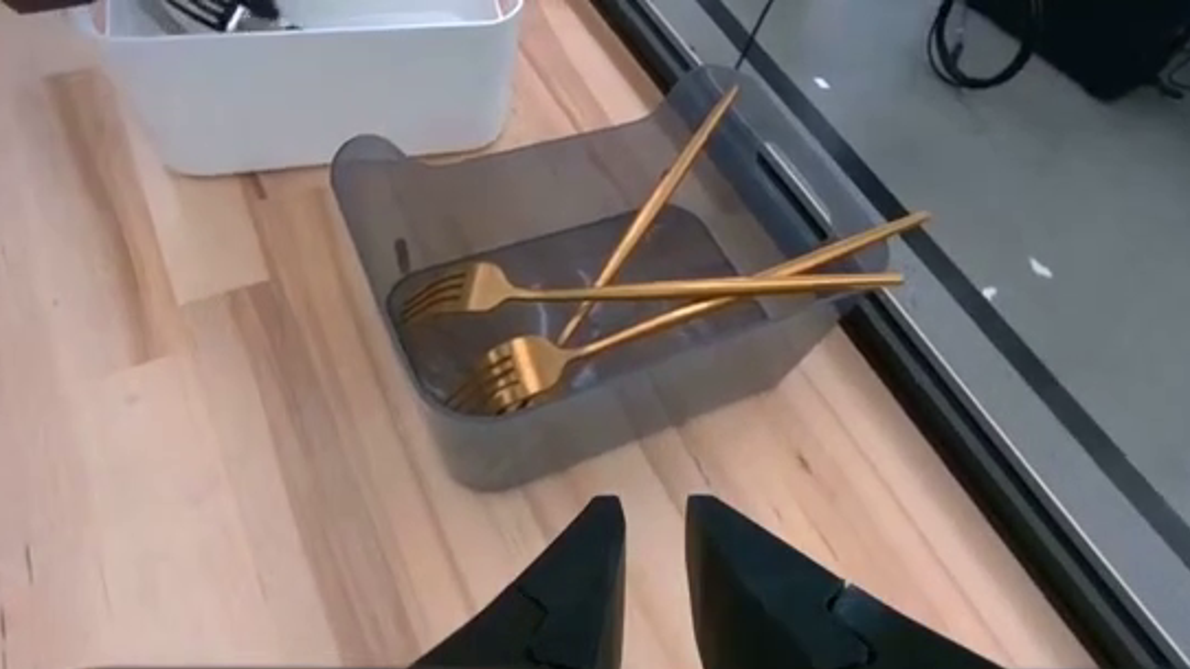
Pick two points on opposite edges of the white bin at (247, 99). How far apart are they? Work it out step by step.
True span ≈ 17.5 cm
Opposite edges: (119, 87), (510, 87)
Span in pixels = 510 − 119 = 391 px
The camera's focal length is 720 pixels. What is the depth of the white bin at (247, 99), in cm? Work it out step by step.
Depth = focal length × true span ÷ span in pixels = 720 × 17.5 ÷ 391 = 32.2 cm
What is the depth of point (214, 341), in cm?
31.7
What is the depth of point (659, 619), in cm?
28.2
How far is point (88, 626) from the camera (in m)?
0.253
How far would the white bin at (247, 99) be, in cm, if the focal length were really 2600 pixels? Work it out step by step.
Depth = focal length × true span ÷ span in pixels = 2600 × 17.5 ÷ 391 = 116.4 cm
